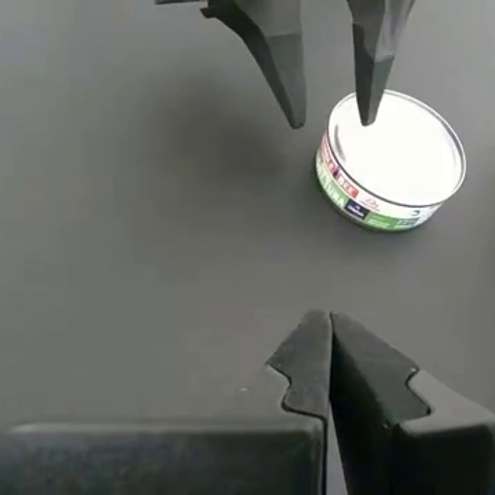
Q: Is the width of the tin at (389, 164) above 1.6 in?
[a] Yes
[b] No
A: [a]
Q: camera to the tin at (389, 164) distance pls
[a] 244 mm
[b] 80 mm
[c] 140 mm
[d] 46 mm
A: [a]
